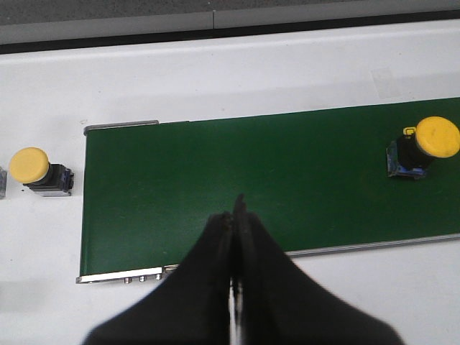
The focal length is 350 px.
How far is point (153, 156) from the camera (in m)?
0.369
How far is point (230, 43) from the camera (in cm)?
50.7
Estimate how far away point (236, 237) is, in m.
0.105
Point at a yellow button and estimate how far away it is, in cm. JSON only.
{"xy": [29, 164], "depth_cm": 35.2}
